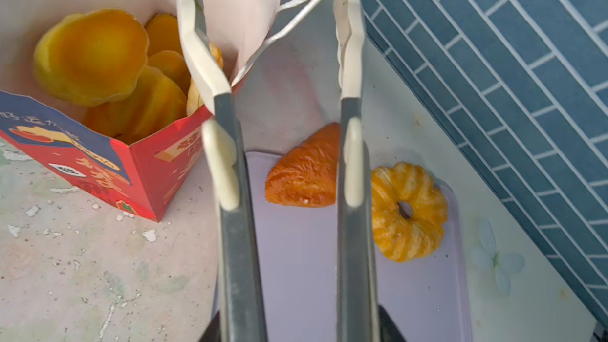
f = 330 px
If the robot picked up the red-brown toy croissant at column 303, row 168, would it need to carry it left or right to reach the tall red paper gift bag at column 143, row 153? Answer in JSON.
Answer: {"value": "left"}
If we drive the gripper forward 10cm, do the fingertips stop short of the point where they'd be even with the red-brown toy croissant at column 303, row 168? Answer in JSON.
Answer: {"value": true}
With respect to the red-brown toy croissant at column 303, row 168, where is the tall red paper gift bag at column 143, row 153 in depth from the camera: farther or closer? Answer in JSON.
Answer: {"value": "closer"}
